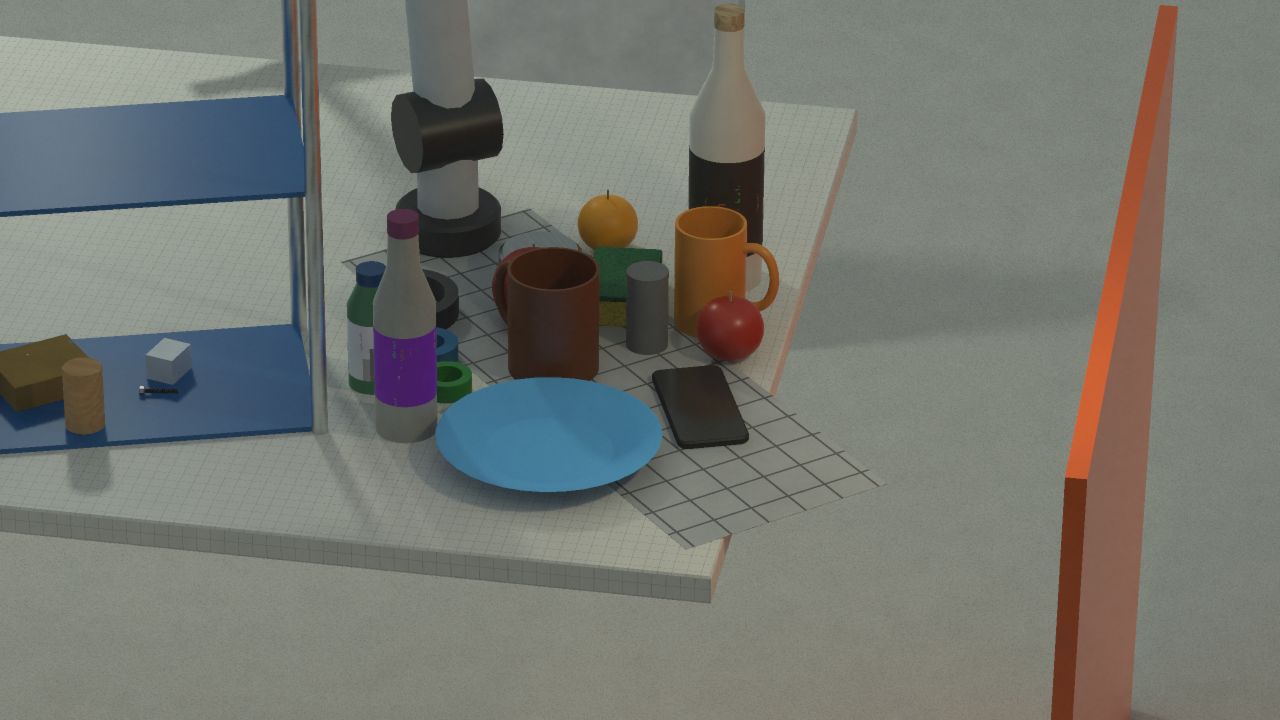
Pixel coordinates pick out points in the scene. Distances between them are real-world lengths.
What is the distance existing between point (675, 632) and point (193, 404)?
1.181 metres

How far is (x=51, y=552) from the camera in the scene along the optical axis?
596.6 cm

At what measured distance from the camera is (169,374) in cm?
480.5

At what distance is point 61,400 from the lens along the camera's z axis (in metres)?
4.781

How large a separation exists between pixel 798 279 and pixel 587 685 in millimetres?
868

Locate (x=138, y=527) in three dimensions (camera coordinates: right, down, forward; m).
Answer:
(-0.470, 0.157, 4.603)

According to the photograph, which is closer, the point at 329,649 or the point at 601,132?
the point at 601,132

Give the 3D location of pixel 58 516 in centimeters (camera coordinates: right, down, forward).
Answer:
(-54.6, 14.7, 461.3)

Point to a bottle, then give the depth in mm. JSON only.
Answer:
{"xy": [404, 339], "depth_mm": 4669}

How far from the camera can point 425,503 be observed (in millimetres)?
4629

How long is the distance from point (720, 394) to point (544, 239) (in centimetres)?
32.2

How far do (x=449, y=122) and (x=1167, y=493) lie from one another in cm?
145.9

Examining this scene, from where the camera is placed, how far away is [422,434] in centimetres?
472.7

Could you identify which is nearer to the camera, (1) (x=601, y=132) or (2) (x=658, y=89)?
(1) (x=601, y=132)

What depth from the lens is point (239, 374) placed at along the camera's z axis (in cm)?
482.8

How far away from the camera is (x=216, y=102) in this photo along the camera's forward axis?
477.7cm

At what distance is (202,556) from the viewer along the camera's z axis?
5961mm

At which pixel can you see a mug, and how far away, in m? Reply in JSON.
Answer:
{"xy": [551, 313], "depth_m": 4.775}

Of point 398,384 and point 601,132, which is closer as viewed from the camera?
point 398,384
